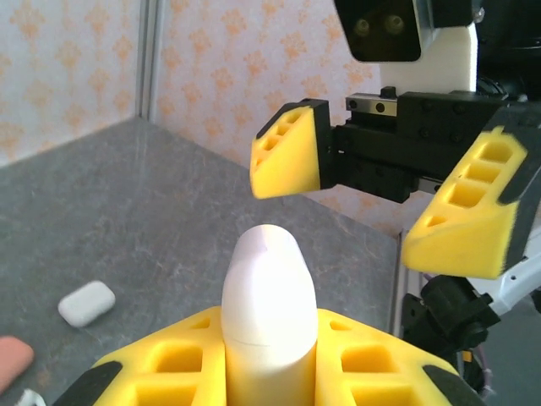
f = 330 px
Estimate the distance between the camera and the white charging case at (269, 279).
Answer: approximately 0.070m
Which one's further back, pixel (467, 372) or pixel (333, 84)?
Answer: pixel (333, 84)
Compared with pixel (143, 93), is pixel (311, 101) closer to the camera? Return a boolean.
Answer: true
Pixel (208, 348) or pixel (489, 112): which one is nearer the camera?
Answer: pixel (208, 348)
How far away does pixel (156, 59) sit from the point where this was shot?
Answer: approximately 0.804m
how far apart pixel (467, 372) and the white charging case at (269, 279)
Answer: approximately 0.583m
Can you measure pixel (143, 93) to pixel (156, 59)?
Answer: approximately 0.093m
